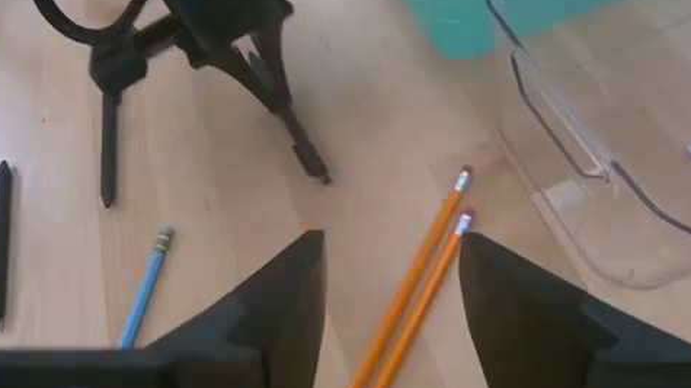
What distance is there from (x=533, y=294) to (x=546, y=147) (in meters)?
0.25

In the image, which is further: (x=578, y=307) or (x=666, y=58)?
(x=666, y=58)

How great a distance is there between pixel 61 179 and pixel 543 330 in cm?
39.9

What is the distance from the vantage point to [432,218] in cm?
29.4

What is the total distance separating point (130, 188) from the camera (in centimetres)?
35.6

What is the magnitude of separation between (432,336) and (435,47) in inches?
8.39

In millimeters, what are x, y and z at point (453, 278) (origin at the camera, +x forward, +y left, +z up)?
(274, -63, -49)

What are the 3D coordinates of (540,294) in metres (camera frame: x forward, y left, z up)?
(0.073, -0.030, -0.016)

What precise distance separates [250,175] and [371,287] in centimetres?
12.2

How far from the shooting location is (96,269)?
330 millimetres

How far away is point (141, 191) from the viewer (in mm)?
353

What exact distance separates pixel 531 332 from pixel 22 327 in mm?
358

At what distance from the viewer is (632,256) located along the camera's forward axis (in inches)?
10.17

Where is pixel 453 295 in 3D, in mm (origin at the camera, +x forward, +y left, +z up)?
(270, -62, -58)

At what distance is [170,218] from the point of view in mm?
336

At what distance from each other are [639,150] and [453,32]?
140 mm

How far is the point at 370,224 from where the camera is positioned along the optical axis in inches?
11.85

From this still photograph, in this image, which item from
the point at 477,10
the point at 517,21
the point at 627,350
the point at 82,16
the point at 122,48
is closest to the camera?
the point at 627,350

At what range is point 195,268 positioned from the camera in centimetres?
31.4

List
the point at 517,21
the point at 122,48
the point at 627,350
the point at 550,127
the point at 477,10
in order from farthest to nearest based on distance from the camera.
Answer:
the point at 517,21 > the point at 477,10 > the point at 122,48 > the point at 550,127 > the point at 627,350

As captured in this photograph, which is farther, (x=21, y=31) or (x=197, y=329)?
(x=21, y=31)

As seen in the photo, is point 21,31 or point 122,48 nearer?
point 122,48

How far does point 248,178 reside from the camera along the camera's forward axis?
1.107 ft
